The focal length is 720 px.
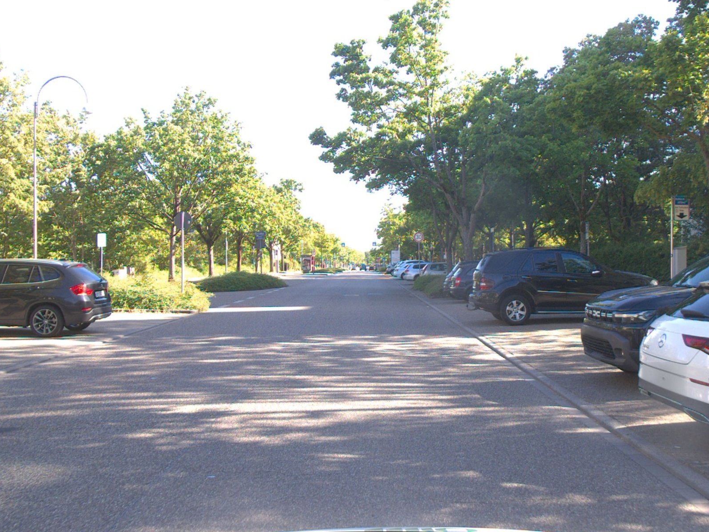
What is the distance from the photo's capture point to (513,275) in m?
16.9

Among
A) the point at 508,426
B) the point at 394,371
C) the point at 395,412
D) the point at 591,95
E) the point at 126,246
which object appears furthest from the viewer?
the point at 126,246

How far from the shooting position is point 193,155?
135 ft

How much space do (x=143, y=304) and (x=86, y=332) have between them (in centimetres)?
647

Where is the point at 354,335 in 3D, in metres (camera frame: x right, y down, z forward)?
(0.01, 1.38, 14.84)

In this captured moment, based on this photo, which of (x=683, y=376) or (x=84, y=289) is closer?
(x=683, y=376)

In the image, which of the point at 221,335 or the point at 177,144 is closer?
the point at 221,335

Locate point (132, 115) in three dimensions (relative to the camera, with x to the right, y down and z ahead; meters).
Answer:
(-13.73, -8.85, 44.79)

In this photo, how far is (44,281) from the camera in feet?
49.1

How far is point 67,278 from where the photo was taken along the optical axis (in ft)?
49.1

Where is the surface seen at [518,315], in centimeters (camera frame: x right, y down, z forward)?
(389, 113, 1686)

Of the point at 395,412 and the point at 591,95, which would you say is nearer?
the point at 395,412

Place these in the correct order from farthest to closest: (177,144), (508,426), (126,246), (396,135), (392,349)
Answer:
1. (126,246)
2. (177,144)
3. (396,135)
4. (392,349)
5. (508,426)

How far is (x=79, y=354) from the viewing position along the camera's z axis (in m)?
12.2

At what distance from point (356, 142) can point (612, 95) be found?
1904 centimetres

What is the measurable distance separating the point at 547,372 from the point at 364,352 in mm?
3571

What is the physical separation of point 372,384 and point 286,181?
6977cm

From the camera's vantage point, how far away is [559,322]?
1661 centimetres

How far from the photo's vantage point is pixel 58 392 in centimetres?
873

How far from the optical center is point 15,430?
6.75 metres

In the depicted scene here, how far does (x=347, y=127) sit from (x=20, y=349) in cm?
1931

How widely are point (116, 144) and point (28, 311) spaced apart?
27.8 metres

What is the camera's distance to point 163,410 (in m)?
7.52
